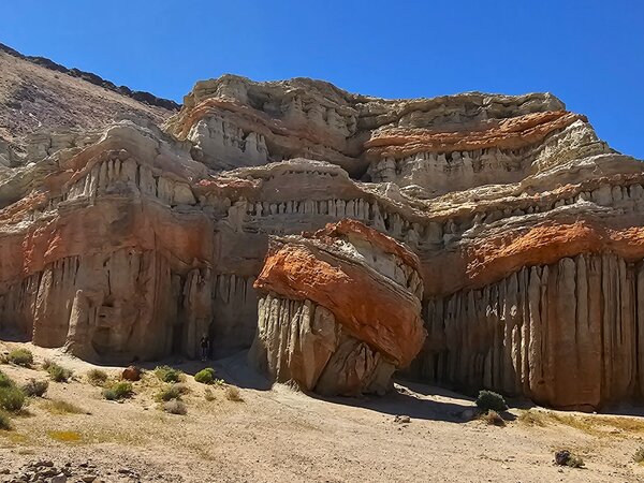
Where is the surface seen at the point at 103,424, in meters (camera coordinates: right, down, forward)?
(-5.21, 4.37, 16.09)

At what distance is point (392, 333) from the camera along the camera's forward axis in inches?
1018

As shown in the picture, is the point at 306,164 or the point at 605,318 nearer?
the point at 605,318

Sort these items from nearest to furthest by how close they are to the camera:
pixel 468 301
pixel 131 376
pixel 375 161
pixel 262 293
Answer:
1. pixel 131 376
2. pixel 262 293
3. pixel 468 301
4. pixel 375 161

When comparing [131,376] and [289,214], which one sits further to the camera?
[289,214]

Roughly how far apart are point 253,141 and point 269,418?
27.0m

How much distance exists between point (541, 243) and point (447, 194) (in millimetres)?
10320

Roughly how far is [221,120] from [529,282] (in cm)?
2210

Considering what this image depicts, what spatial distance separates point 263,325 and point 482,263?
1223 cm

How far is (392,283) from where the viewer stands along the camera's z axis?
26581mm

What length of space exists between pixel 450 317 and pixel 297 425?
17.0m

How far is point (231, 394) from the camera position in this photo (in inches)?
859

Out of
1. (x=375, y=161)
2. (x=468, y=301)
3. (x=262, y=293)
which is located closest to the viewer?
(x=262, y=293)

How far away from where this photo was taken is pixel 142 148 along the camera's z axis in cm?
3226

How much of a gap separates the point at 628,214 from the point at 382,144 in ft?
66.4

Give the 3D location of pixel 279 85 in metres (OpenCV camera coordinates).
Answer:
(-3.10, -11.43, 49.26)

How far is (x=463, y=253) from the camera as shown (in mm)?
34497

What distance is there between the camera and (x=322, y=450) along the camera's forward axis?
53.1 feet

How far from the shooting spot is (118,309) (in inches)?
1113

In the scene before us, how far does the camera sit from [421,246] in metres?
36.2

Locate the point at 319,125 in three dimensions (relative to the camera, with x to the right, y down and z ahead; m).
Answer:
(-0.19, -8.34, 48.19)

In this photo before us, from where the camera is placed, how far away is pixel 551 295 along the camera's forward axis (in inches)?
1193

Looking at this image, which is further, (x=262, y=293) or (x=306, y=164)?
(x=306, y=164)
